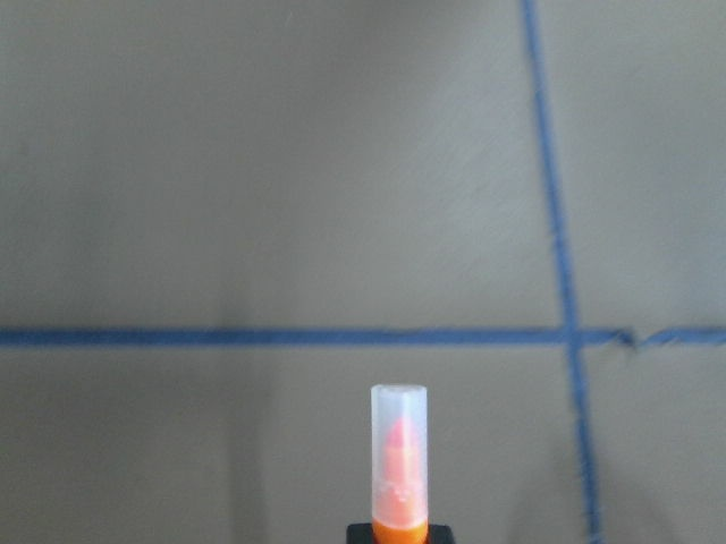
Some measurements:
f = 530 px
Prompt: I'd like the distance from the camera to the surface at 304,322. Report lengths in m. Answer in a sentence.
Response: In camera coordinates, the surface at 304,322 has a depth of 0.28 meters.

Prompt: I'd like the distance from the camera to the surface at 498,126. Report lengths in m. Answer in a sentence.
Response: In camera coordinates, the surface at 498,126 has a depth of 0.33 meters.

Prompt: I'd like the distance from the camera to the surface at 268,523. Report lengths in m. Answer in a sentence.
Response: In camera coordinates, the surface at 268,523 has a depth of 0.25 meters.

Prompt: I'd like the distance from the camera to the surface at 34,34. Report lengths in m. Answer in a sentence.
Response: In camera coordinates, the surface at 34,34 has a depth of 0.32 meters.

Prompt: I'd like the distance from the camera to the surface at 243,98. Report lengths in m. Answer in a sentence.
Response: In camera coordinates, the surface at 243,98 has a depth of 0.32 meters.

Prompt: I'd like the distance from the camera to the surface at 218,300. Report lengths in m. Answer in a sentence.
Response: In camera coordinates, the surface at 218,300 has a depth of 0.28 meters.

